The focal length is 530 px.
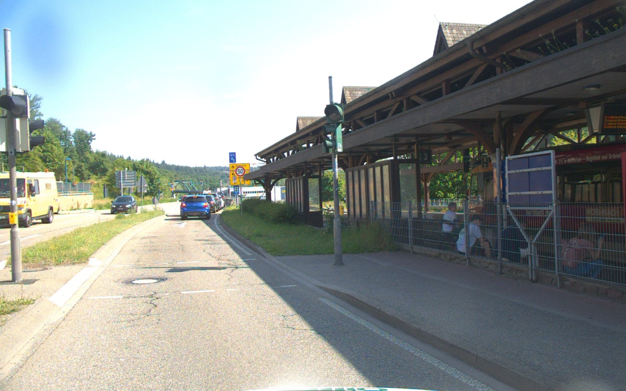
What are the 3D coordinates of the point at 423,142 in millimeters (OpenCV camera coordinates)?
(3373, -1506, 16833)

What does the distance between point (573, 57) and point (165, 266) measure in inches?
343

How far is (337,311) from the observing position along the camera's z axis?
6.92 m

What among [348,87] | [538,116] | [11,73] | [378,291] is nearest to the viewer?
[378,291]

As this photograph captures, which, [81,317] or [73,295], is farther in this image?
[73,295]

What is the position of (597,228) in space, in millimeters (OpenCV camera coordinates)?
(4196, 513, 7906)

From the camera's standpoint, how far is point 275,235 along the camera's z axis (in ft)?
55.4

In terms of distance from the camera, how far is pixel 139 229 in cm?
2364

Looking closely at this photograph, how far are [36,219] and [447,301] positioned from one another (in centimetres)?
2666

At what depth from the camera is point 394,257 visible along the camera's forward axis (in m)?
12.0

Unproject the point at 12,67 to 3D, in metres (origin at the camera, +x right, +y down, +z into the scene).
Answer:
(-5.49, -2.13, 9.44)

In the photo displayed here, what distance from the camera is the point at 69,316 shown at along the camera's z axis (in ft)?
22.7

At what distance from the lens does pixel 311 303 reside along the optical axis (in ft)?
24.6

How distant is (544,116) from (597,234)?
3.68 metres

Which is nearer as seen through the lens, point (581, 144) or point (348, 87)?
point (581, 144)

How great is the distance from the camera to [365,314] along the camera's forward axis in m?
6.65

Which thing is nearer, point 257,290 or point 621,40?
point 621,40

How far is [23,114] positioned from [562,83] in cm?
894

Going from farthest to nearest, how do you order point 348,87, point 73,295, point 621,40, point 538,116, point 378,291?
point 348,87, point 538,116, point 73,295, point 378,291, point 621,40

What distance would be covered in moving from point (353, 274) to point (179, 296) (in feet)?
10.9

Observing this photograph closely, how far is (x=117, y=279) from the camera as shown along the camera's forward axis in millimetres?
9880

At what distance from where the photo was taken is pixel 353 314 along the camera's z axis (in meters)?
6.76

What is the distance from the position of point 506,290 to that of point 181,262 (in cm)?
735
